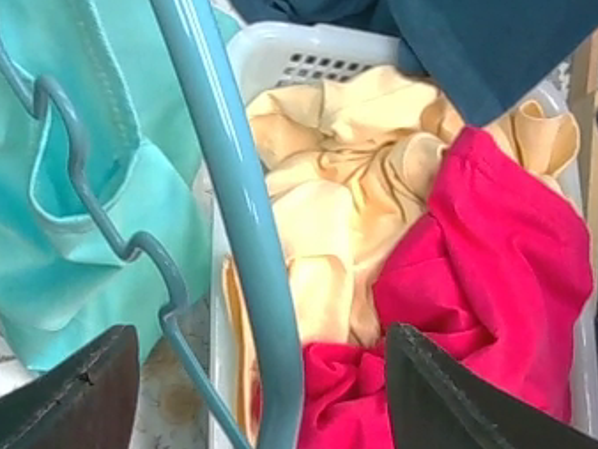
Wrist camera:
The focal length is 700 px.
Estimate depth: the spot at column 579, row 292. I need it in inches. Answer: ~17.5 in
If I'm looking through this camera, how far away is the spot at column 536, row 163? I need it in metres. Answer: ~0.485 m
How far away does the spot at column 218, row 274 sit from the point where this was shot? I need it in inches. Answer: ~15.1 in
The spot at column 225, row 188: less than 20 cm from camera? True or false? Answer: True
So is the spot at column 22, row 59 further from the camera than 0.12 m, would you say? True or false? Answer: True
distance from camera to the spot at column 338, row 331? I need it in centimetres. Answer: ~41.4 cm
